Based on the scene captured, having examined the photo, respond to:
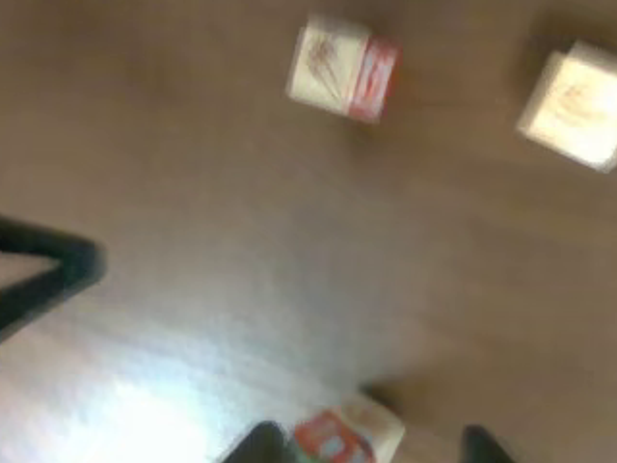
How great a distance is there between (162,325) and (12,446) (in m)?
0.17

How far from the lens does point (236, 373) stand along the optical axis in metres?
0.33

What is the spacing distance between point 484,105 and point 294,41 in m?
0.10

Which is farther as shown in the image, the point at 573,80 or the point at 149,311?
the point at 149,311

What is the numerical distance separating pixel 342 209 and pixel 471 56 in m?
0.09

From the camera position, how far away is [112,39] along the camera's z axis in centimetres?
37.4

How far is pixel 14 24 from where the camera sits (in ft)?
1.39

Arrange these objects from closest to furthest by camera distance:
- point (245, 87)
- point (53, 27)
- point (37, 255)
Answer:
point (37, 255) → point (245, 87) → point (53, 27)

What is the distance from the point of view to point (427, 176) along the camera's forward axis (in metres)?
0.27

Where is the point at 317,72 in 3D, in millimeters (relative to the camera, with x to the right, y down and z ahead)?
(4, -67, 265)

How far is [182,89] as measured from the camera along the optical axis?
0.35 m

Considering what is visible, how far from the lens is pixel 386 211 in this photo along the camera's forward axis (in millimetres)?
283

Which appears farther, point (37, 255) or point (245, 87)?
point (245, 87)

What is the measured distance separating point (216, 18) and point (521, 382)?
23.5cm

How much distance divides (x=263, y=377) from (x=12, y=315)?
0.414ft

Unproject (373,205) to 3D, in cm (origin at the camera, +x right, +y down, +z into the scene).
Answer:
(3.0, -1.2, 28.7)

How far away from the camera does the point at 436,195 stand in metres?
0.27

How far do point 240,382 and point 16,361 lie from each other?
189mm

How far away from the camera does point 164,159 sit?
35.6 centimetres

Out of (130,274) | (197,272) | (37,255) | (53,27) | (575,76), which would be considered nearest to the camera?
(575,76)

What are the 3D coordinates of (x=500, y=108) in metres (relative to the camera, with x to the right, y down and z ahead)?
(0.080, -0.051, 0.253)

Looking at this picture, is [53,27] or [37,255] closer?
[37,255]

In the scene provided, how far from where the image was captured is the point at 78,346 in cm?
40.2
